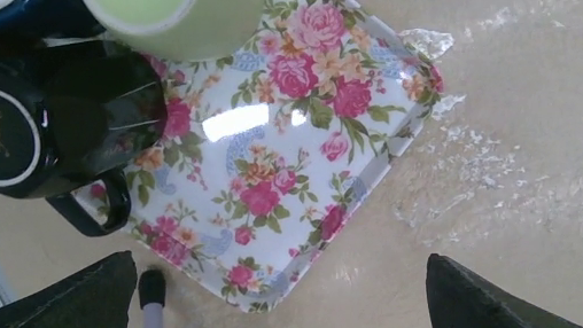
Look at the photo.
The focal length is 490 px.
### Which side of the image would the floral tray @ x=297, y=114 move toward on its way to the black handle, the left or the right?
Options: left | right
left

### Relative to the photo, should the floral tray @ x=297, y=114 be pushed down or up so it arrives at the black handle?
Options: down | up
down

